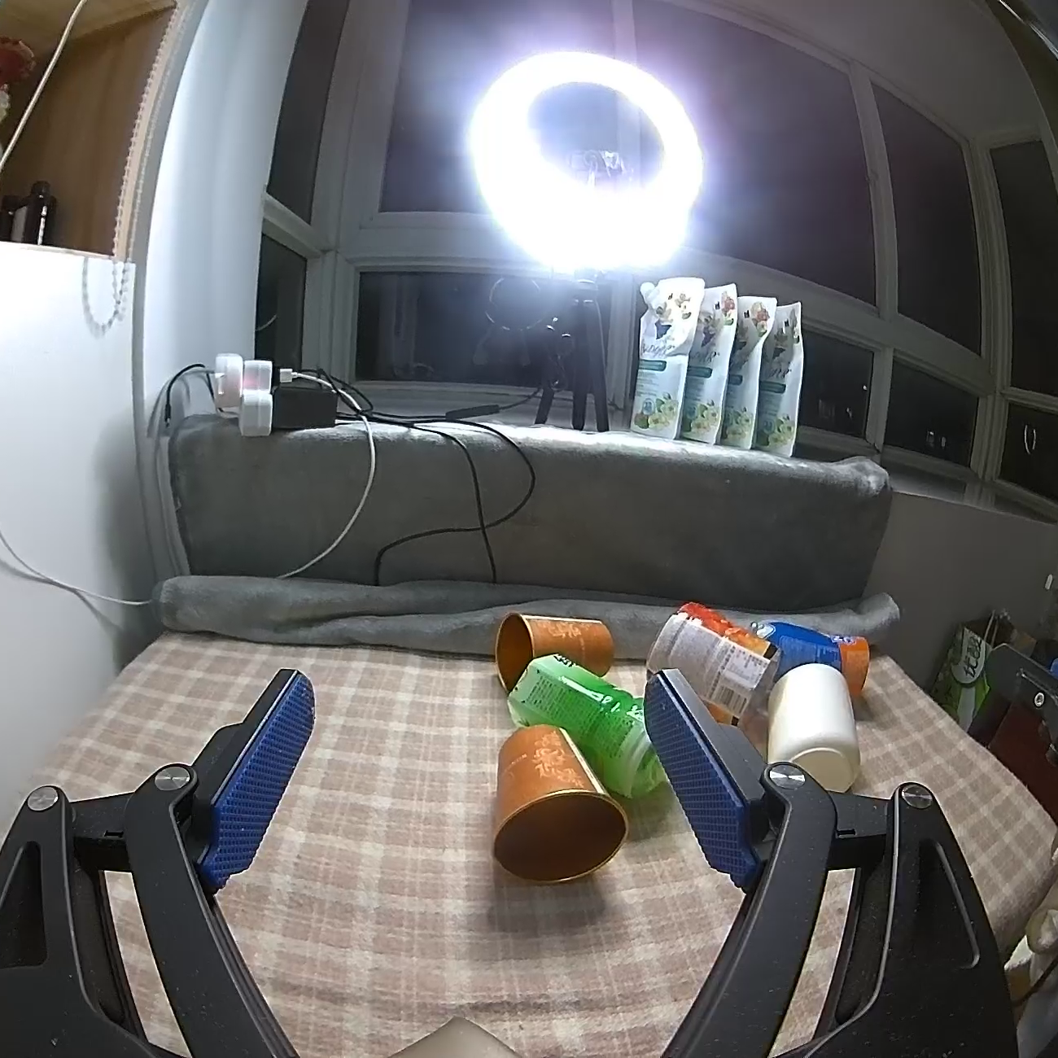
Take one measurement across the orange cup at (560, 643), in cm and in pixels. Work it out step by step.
True size ≈ 10.4 cm
Endpoints: (494, 655), (611, 635)
Size in pixels = √((611 - 494)² + (655 - 635)²) = 119 px
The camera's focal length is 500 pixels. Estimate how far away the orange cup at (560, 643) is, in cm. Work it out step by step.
Depth = focal length · true size / size in pixels = 500 · 10.4 / 119 = 43.7 cm
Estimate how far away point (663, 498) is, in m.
0.47
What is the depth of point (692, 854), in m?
0.25
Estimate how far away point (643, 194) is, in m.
0.47
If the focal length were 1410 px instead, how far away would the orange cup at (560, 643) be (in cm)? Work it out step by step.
Depth = focal length · true size / size in pixels = 1410 · 10.4 / 119 = 123.2 cm
